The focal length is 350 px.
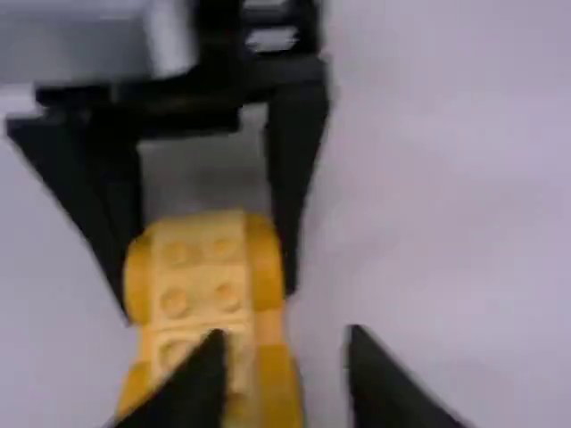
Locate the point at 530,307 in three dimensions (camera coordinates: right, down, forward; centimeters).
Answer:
(11.5, 4.2, 16.3)

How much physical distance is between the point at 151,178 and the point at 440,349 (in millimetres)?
162

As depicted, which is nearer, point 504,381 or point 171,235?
point 171,235

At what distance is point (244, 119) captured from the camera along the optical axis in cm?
20.7

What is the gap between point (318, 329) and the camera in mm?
153

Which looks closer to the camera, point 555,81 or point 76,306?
point 76,306

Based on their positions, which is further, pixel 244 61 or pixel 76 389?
pixel 76 389

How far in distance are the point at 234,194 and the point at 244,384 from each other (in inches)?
3.90

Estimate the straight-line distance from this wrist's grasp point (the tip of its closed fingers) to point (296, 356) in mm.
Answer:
58

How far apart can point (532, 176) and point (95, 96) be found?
0.727 ft

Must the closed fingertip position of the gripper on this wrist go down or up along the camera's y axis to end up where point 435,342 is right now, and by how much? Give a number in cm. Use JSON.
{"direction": "down", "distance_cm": 2.0}

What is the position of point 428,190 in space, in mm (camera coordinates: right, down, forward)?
(78, -15, 190)

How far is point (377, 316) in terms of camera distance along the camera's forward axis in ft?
0.515

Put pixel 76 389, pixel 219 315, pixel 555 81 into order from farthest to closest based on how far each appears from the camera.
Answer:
pixel 555 81 > pixel 76 389 > pixel 219 315

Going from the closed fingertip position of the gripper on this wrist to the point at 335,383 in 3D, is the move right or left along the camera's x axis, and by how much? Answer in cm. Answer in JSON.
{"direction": "right", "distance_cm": 1.9}

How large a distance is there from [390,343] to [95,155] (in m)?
0.140

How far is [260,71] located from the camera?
0.116m

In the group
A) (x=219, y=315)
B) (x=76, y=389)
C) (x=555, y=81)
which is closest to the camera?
(x=219, y=315)

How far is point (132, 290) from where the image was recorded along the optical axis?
0.398ft

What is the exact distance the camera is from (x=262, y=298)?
0.419 feet

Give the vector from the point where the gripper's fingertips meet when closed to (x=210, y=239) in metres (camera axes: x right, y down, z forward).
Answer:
(-0.028, -0.027, 0.031)

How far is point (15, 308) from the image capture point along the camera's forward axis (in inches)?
5.88

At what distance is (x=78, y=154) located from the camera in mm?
113

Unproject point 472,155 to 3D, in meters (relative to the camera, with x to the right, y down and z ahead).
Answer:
(0.109, -0.037, 0.204)

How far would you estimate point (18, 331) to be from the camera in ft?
0.477

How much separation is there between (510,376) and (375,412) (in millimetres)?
120

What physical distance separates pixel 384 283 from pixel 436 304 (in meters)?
0.025
